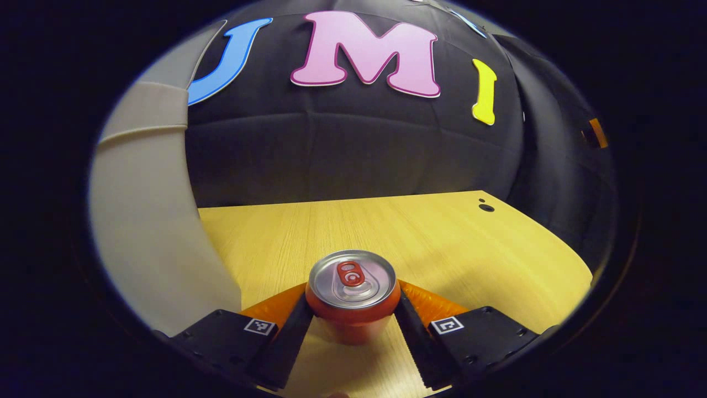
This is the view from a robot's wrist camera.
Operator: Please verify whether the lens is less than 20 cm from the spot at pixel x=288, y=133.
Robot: No.
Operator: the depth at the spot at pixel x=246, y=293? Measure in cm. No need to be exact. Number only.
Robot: 19
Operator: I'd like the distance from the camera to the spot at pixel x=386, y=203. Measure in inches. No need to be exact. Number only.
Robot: 19
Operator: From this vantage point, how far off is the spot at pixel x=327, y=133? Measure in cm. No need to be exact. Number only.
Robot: 37
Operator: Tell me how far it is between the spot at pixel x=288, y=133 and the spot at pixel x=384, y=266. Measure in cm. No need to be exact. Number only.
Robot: 36
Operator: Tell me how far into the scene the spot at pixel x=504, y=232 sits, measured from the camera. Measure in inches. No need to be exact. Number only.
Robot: 13
